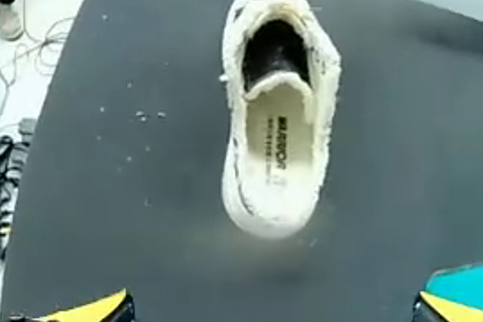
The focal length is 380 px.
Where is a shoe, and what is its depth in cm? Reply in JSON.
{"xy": [282, 63], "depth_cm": 29.1}
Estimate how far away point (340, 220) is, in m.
0.33
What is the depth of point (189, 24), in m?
0.38
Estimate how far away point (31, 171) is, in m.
0.29
